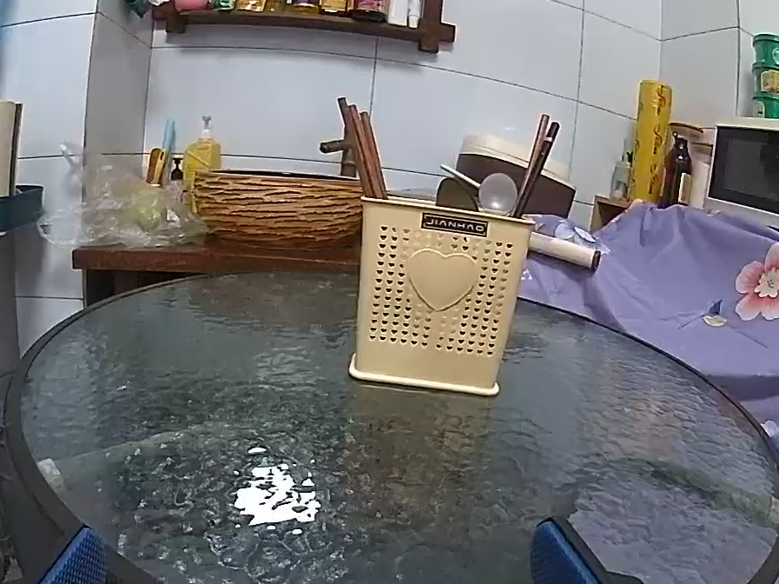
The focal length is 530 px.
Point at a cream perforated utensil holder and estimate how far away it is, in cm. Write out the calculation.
Pixel: (439, 273)
Edge pixels: (360, 286), (514, 305)
Apparent size = √((514 - 360)² + (305 - 286)²) = 155 px
True size ≈ 13.0 cm
Depth = focal length · true size / apparent size = 530 · 13.0 / 155 = 44.5 cm
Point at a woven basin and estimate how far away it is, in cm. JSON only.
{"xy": [279, 210], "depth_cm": 95.7}
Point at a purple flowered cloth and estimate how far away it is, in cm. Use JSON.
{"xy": [756, 313], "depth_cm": 71.2}
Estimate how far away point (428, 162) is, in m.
1.331
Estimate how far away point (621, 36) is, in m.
1.173
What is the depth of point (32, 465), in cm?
29.6
